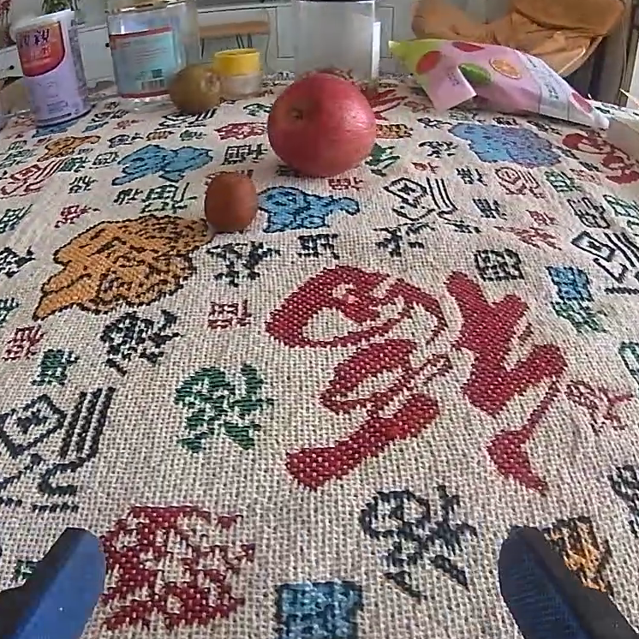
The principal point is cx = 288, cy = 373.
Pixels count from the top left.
Where would the kiwi be in the camera's coordinate system (x right, y down, z forward)? Give x, y, z in inches.
(-3.6, -10.6, 16.1)
camera frame is x right, y down, z forward. where is the apple, in inches?
(0.5, -6.0, 11.1)
